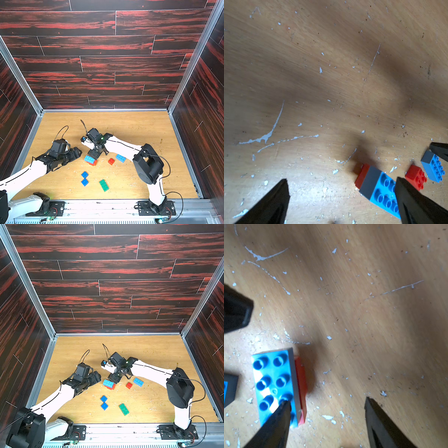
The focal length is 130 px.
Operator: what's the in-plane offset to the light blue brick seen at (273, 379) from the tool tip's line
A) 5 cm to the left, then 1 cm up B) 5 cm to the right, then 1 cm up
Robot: A)
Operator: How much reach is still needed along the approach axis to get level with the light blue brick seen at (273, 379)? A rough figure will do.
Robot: 2 cm
